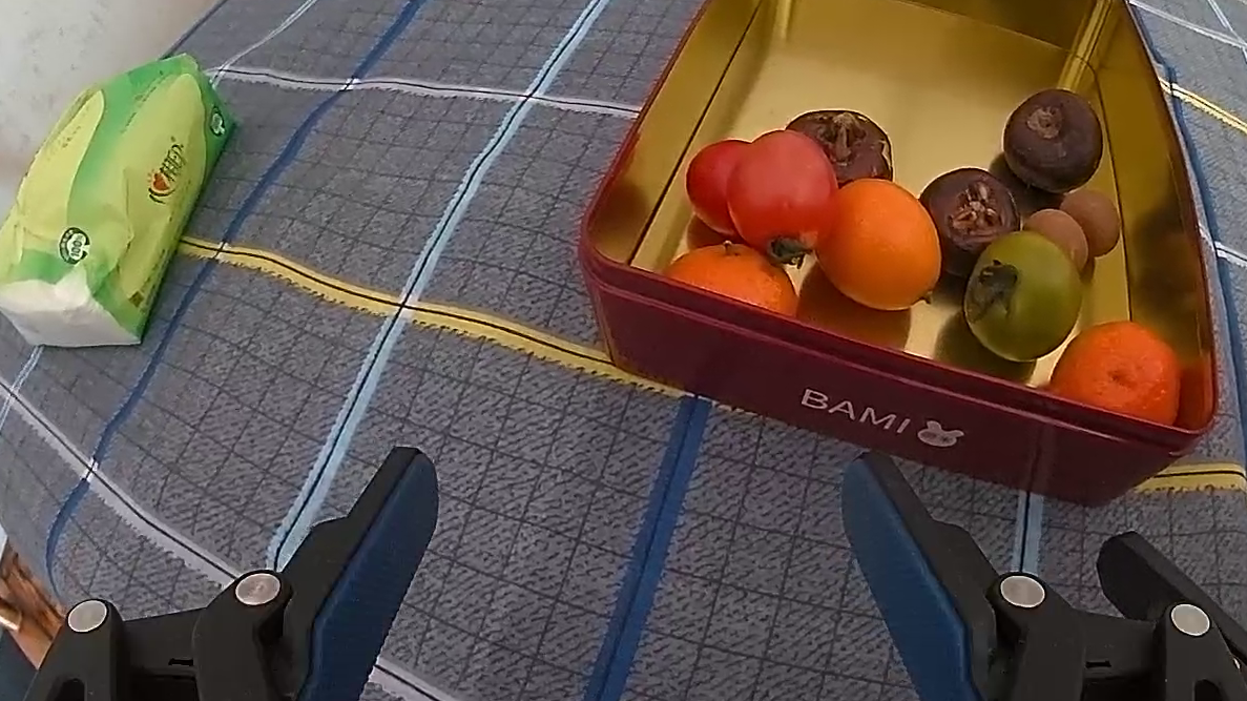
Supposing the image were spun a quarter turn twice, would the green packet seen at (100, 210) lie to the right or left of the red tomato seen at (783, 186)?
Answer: Right.
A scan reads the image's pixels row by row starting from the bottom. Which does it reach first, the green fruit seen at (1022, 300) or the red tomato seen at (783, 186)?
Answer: The green fruit.
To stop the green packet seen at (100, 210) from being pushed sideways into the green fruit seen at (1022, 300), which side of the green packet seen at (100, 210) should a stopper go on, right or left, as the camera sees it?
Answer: Right.
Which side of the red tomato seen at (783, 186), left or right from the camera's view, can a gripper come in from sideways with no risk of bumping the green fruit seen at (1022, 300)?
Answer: Left.
